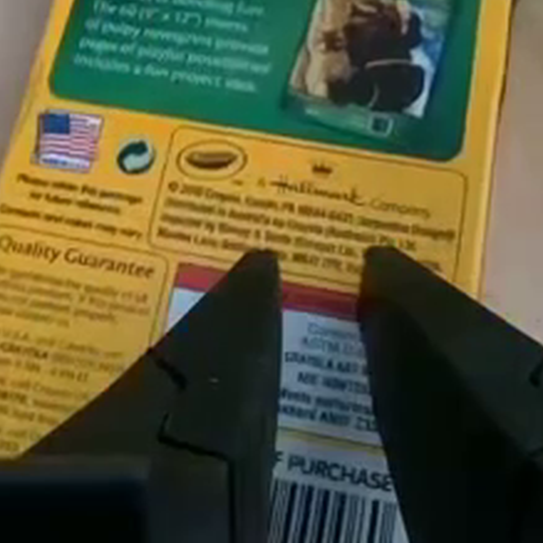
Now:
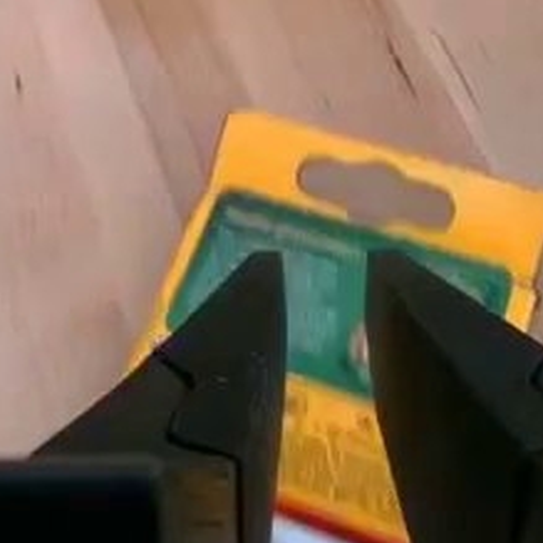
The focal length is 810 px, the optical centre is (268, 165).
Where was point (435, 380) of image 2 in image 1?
on the gripper
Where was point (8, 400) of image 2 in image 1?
out of view
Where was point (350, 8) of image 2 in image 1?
out of view
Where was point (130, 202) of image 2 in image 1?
out of view
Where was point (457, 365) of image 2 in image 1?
on the gripper
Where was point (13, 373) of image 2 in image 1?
out of view
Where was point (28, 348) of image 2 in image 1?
out of view
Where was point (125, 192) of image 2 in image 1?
out of view
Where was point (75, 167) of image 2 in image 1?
out of view
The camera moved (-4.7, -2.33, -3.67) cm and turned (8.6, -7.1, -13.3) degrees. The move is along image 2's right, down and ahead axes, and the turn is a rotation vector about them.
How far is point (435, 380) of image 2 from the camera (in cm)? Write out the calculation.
In image 1: it moves with the camera, so can't triangulate
Estimated depth ≈ 7.9 cm
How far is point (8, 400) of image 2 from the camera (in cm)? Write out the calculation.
In image 1: out of view, so can't triangulate
Estimated depth ≈ 16.9 cm
